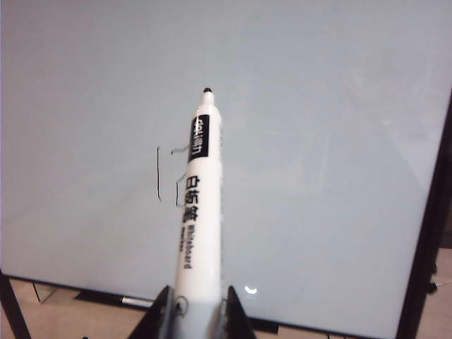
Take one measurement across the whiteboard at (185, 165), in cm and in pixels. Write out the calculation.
Actual size ≈ 100.7 cm
Endpoints: (5, 163), (432, 169)
Size in pixels = √((432 − 5)² + (169 − 163)²) = 427 px
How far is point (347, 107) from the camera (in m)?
0.593
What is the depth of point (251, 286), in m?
0.807
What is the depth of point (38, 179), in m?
0.853
